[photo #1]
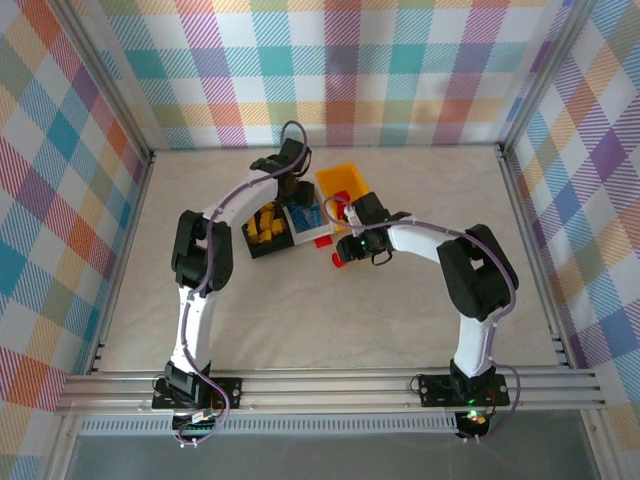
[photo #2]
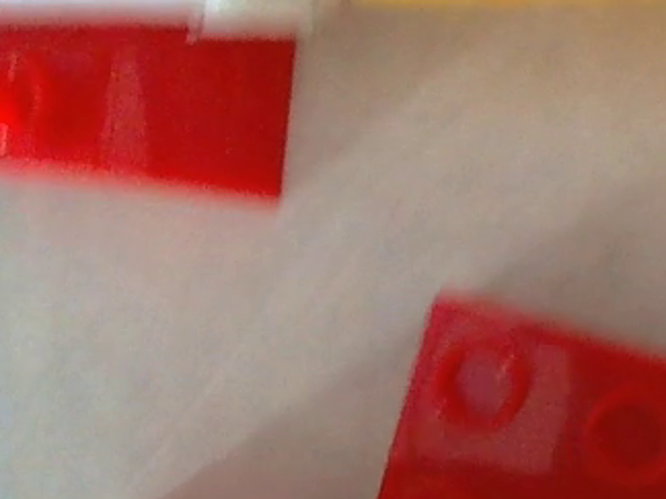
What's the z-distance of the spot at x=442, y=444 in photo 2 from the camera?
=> 8.2 centimeters.
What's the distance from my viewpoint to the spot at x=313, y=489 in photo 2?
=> 11.0 centimeters.
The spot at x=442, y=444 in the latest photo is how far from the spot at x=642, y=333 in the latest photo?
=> 3.1 centimeters.
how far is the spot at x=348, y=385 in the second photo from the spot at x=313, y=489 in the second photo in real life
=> 1.6 centimeters.
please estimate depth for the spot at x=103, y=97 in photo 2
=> 9.3 centimeters.
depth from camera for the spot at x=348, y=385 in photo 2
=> 10.9 centimeters.
